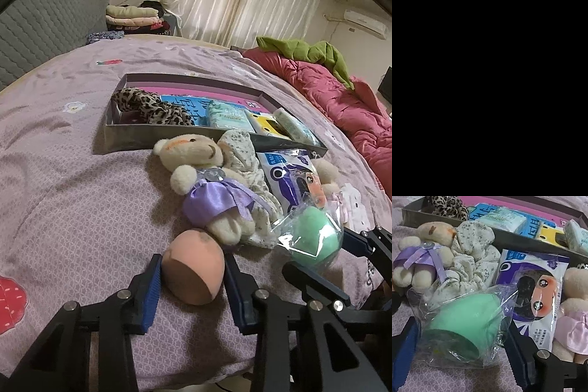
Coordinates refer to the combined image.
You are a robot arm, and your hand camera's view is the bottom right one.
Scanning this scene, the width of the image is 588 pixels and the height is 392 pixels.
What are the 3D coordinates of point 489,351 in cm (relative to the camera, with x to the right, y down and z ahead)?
(0.0, 3.5, 10.2)

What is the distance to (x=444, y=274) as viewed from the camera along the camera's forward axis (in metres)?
0.146

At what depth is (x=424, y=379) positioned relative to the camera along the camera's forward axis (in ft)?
0.362

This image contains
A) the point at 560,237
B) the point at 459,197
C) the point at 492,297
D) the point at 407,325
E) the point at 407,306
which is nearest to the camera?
the point at 407,325

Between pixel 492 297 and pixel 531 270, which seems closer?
pixel 492 297

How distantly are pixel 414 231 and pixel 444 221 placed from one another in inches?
1.84

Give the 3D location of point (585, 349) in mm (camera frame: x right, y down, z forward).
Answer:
(81, 48, 126)

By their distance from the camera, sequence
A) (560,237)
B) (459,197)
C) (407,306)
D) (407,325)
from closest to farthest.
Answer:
1. (407,325)
2. (407,306)
3. (560,237)
4. (459,197)

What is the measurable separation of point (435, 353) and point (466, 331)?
1.25 inches

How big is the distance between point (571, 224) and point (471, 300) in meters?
0.197

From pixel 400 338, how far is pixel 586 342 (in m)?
0.139

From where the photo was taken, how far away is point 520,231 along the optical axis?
0.768ft

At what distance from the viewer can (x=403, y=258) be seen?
0.464ft

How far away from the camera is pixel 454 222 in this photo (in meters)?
0.195

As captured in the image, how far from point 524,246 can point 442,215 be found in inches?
4.34

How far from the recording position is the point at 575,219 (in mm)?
342

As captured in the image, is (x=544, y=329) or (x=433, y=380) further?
(x=544, y=329)

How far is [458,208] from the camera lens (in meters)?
0.231

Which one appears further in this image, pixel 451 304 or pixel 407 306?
pixel 407 306

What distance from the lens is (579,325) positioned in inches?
5.32

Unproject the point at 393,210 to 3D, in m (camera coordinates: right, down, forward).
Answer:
(-0.181, -0.159, 0.269)

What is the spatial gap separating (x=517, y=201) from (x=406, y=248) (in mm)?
299

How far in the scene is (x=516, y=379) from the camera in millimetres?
84
